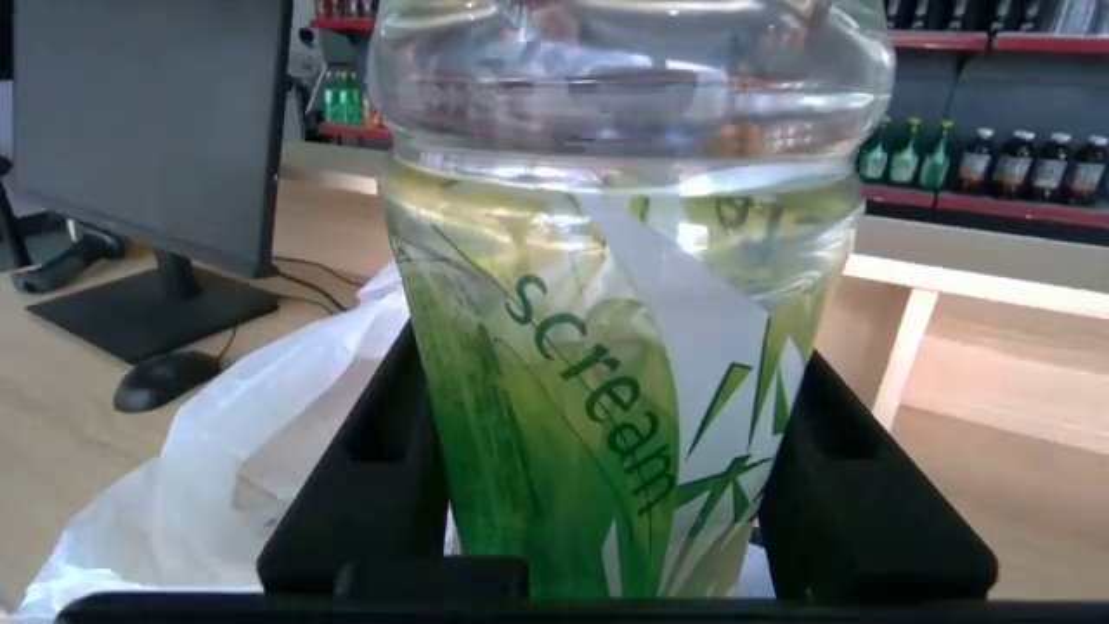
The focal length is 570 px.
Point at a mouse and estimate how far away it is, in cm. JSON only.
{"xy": [170, 373], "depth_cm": 50.5}
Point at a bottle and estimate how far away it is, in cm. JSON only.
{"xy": [979, 149], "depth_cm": 163.7}
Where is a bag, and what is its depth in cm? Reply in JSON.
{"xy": [170, 534], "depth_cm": 33.4}
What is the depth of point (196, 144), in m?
0.483
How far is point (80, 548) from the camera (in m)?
0.300
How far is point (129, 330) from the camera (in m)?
0.597
